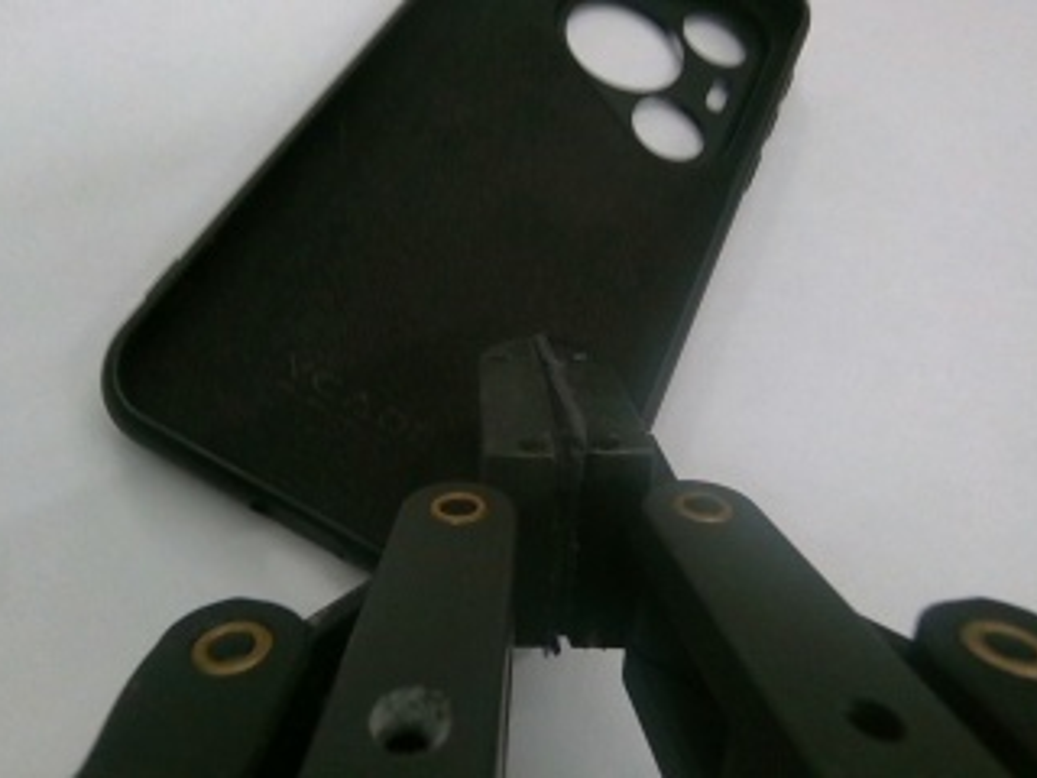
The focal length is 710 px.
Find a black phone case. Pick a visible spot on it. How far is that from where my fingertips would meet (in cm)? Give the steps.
Where the fingertips would meet: at (526, 401), depth ≈ 11.2 cm
Black phone case: at (461, 218), depth ≈ 13.4 cm
Ahead = object depth − fingertip depth = 13.4 − 11.2 = 2.2 cm
Right of the fingertips ≈ -1.0 cm
Down from the fingertips ≈ -3.4 cm
Distance = √(ahead² + right² + down²) = √(2.2² + (-1.0)² + (-3.4)²) = 4.2 cm
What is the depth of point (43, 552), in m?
0.099
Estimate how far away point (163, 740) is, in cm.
4.7
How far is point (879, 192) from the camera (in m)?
0.165
